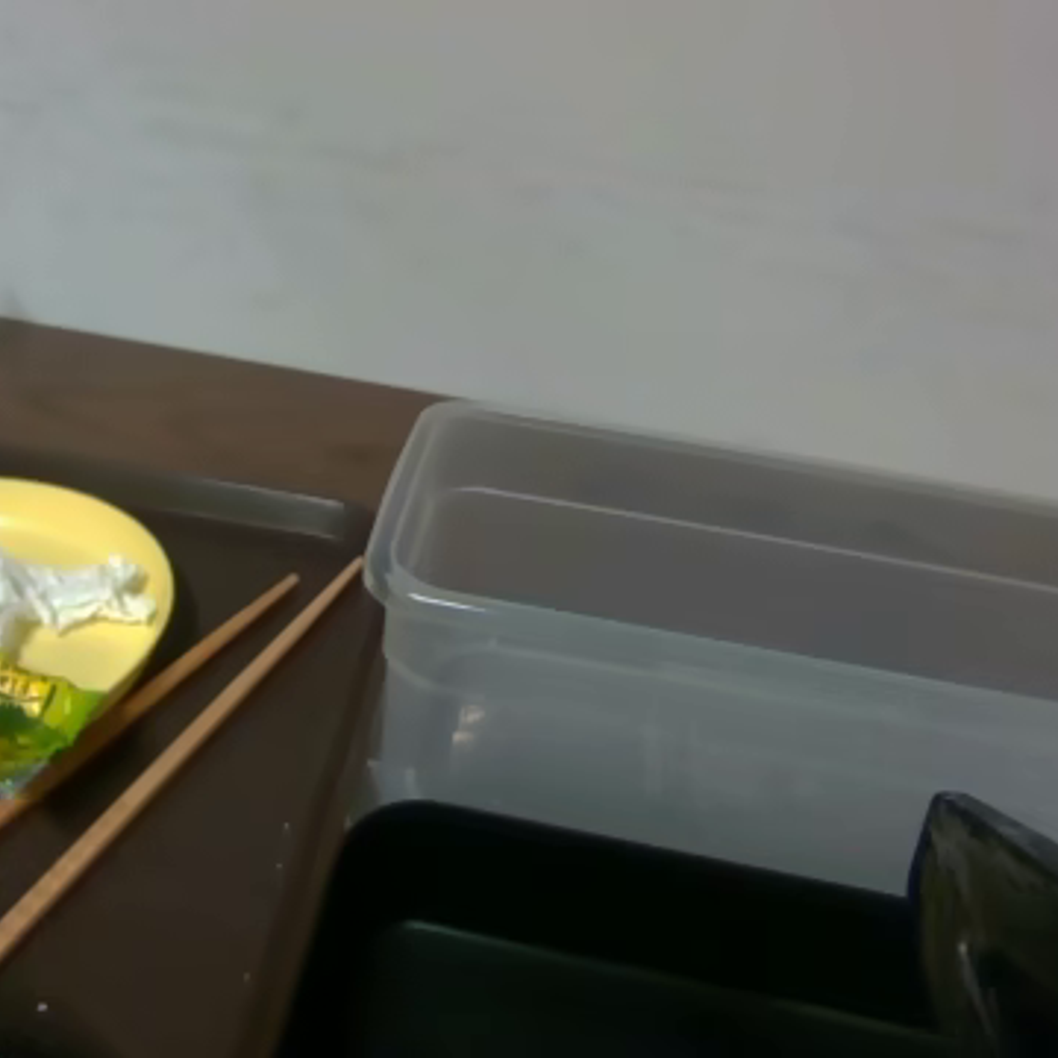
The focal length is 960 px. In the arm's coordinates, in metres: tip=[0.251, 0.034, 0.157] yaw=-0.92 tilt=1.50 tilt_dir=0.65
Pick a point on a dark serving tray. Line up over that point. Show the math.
Dark serving tray: at (154, 959)
Where the gripper would land: below the picture
Gap right in the picture ≈ -0.064 m
Gap up in the picture ≈ 0.100 m
Picture right, in the arm's axes = (cos(yaw), sin(yaw)) = (cos(-0.92), sin(-0.92)) = (0.606, -0.796)
Picture up, in the arm's axes = (-sin(yaw), cos(yaw)) = (0.796, 0.606)
Move = gap right × picture right + gap up × picture up = -0.064 × (0.606, -0.796) + 0.100 × (0.796, 0.606) = (0.041, 0.112) m
Goal = tip + move = (0.251, 0.034) + (0.041, 0.112) = (0.292, 0.146) m
Distance to move = √(0.041² + 0.112²) = 0.119 m
Lined up already (within 0.02 m)? 0.119 ≥ 0.02, so no
